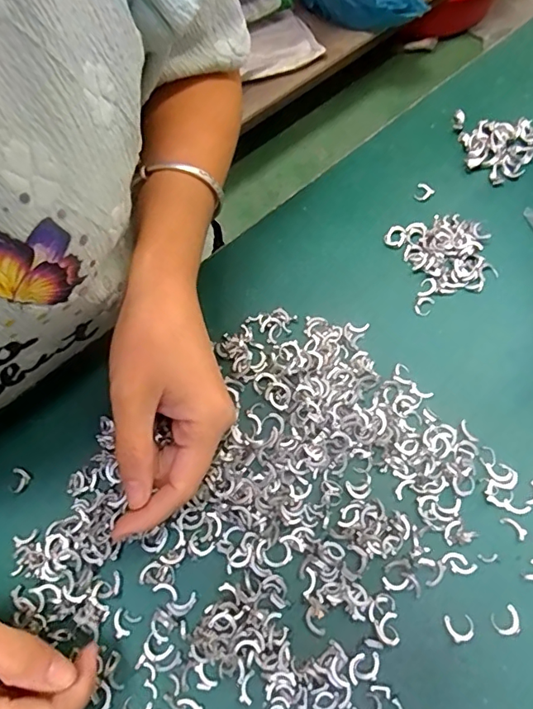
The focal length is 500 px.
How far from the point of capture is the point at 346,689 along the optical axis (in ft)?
0.858

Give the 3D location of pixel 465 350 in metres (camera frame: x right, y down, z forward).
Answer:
(0.129, -0.003, 0.317)

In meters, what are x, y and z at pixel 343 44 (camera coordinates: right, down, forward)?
(0.180, -0.724, 1.117)

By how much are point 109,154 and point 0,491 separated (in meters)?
0.215

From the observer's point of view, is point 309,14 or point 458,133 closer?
point 458,133

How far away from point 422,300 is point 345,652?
0.693 feet

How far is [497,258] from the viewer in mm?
335

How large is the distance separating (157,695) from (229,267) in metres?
0.254

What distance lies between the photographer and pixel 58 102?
183 mm

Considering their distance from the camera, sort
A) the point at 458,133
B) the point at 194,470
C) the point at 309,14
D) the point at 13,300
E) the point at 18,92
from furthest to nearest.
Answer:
1. the point at 309,14
2. the point at 458,133
3. the point at 194,470
4. the point at 13,300
5. the point at 18,92

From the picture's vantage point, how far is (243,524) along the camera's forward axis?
0.291 metres

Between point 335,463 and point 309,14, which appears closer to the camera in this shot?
point 335,463

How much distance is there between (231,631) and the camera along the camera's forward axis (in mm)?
274

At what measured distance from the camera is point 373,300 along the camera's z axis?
0.334 meters

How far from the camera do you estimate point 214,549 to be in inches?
11.39

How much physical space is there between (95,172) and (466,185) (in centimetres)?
27.4

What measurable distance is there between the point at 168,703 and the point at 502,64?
1.655 feet

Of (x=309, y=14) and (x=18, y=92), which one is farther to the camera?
(x=309, y=14)

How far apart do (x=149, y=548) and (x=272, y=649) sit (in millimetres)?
85

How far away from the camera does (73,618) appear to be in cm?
28.4

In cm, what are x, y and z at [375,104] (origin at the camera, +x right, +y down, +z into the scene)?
(30.4, -69.8, 133.9)

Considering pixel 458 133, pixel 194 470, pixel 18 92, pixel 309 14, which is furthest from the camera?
pixel 309 14

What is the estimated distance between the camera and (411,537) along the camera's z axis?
11.10 inches
